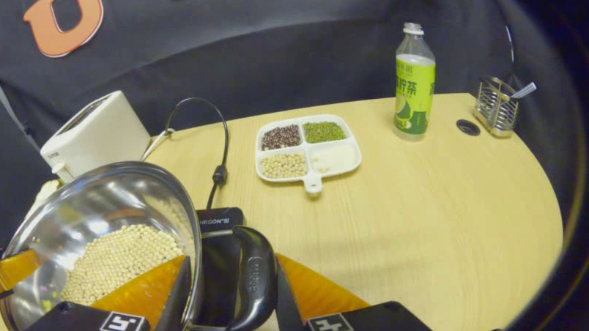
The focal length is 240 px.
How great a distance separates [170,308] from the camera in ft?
0.234

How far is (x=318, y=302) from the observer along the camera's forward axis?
0.289ft

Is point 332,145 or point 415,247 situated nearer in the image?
point 415,247

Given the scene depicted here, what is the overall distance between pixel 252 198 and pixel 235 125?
0.742 ft

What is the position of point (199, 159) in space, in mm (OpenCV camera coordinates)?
(-170, -13, 398)

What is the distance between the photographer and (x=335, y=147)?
36.4 centimetres

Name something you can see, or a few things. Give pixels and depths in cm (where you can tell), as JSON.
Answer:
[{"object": "induction cooktop", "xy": [215, 225], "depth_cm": 21.9}, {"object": "black cord", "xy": [220, 176]}]

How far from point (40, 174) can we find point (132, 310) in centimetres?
85.0

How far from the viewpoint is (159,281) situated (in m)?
0.092

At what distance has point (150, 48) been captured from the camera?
16.79 inches

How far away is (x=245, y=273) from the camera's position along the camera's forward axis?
112mm

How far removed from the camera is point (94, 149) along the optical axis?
266mm

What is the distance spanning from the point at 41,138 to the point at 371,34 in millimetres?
1021

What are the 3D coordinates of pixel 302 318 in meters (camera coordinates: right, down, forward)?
(0.008, 0.067, 0.075)

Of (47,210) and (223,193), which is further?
(223,193)

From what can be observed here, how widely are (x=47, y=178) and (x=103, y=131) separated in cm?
53.2

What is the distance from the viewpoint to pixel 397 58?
298 millimetres

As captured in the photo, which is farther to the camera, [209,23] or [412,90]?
[209,23]
